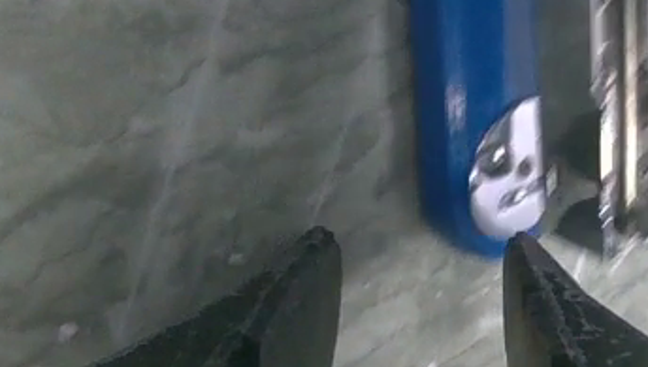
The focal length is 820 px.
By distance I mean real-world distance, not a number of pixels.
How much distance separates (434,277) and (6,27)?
9.5 cm

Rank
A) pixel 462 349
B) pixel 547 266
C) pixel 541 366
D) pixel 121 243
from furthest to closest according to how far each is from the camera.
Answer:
pixel 462 349 > pixel 121 243 > pixel 547 266 > pixel 541 366

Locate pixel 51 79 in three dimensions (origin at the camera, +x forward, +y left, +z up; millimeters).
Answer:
(123, 38, 15)

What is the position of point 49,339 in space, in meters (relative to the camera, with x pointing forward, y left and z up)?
(0.137, 0.042, -0.024)

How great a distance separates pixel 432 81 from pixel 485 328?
67 millimetres

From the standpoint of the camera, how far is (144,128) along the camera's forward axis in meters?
0.131

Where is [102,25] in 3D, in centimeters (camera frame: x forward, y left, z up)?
(12.3, 3.1, 2.3)

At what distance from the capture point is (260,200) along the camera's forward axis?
146 mm

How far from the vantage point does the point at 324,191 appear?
15.1 cm

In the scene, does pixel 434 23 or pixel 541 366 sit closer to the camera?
pixel 541 366

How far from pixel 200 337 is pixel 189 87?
50 mm

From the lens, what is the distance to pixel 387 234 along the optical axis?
16.2cm

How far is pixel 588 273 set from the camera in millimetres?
195

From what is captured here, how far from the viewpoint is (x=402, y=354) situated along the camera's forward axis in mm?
175

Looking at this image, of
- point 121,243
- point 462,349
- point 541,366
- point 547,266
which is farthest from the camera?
point 462,349

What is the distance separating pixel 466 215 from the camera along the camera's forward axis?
154mm

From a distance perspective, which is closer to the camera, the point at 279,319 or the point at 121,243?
the point at 279,319

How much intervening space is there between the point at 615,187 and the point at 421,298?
5.0 cm

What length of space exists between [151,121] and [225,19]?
2.0cm

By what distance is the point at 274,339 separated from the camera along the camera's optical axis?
99mm

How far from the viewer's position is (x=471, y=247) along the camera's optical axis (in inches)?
6.25

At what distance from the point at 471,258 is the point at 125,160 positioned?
7.8cm
